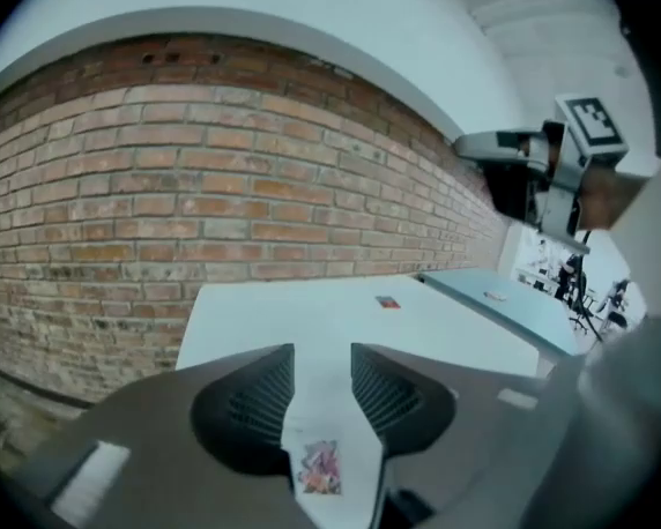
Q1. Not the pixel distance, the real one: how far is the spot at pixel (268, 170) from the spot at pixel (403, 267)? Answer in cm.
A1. 66.8cm or so.

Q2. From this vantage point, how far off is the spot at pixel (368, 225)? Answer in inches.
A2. It's roughly 23.4in from the lens.

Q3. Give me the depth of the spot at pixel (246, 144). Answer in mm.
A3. It's roughly 345mm from the lens.

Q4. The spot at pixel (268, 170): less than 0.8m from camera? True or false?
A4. True.

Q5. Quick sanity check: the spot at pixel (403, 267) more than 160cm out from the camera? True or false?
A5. False.

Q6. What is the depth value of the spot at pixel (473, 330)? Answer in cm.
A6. 38.4cm, roughly.

